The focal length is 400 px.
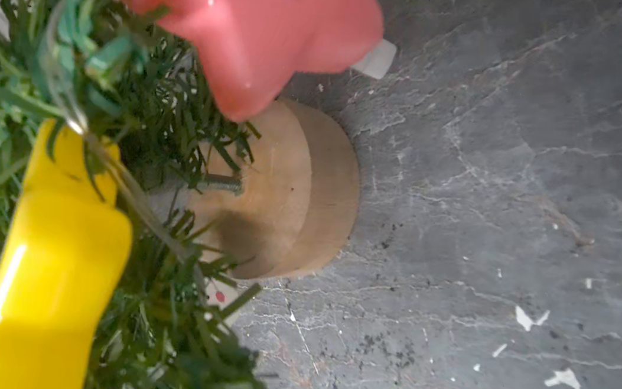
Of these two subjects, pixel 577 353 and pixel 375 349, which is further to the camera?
pixel 375 349

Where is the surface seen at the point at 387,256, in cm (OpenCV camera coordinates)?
(3.9, 3.3, 23.8)

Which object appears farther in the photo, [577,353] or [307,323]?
[307,323]

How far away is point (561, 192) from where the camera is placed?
0.197 m

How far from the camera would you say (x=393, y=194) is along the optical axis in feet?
0.782

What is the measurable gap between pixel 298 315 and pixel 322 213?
0.267 feet

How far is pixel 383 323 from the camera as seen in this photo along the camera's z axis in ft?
0.775

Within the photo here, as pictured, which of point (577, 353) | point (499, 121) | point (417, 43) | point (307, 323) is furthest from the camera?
point (307, 323)

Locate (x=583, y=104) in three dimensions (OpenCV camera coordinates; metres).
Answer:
(0.105, -0.033, 0.195)

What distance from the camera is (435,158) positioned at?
0.226 meters

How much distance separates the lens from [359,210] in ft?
0.818

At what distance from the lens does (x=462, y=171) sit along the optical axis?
21.9 cm

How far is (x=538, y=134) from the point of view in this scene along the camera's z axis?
203 mm

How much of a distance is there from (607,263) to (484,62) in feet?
0.308

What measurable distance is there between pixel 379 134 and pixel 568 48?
8.4 cm

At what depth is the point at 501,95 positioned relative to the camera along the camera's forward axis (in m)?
0.212

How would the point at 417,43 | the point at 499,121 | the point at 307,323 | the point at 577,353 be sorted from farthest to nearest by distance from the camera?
the point at 307,323, the point at 417,43, the point at 499,121, the point at 577,353

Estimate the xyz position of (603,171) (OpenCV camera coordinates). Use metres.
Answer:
(0.110, -0.008, 0.190)

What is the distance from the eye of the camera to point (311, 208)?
0.218 m

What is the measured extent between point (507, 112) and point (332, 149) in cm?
8.0

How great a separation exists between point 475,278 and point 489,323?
0.77 inches

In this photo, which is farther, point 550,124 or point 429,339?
point 429,339
